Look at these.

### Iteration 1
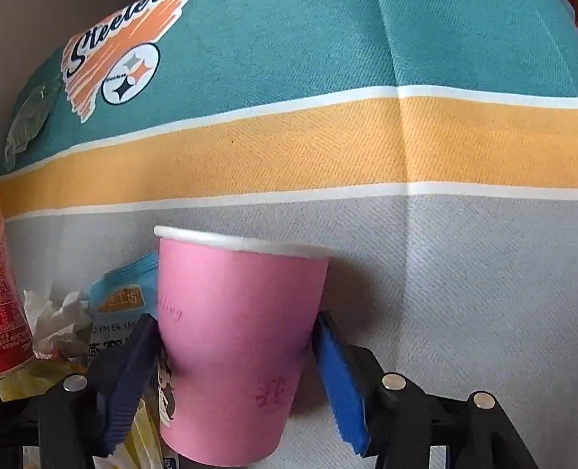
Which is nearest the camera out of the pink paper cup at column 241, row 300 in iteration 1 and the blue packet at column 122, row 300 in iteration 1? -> pink paper cup
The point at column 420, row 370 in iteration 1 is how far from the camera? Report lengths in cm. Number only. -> 12.5

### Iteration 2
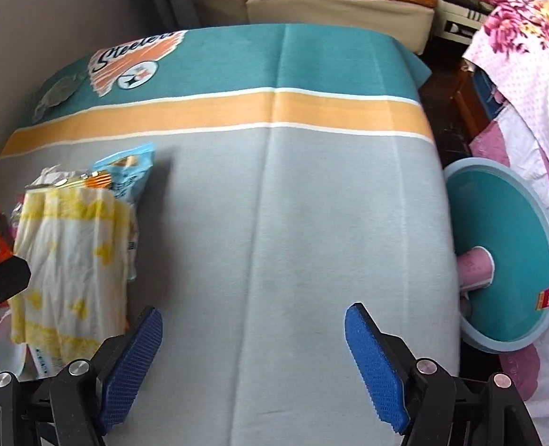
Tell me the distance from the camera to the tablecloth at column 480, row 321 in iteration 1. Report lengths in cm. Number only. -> 12.2
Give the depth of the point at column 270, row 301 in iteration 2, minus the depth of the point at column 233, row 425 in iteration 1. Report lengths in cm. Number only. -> 10.3
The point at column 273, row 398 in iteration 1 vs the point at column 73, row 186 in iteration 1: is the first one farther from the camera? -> No.
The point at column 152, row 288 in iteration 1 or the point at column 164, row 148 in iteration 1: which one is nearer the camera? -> point at column 152, row 288 in iteration 1
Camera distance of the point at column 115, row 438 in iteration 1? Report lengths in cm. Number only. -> 6.1
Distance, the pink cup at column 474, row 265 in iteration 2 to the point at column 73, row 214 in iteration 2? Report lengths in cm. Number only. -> 51.6
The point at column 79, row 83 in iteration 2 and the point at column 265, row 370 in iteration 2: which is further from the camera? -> point at column 79, row 83 in iteration 2
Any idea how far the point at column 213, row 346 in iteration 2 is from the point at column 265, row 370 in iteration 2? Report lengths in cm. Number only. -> 4.1
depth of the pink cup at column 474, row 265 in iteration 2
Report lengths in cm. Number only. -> 38.5
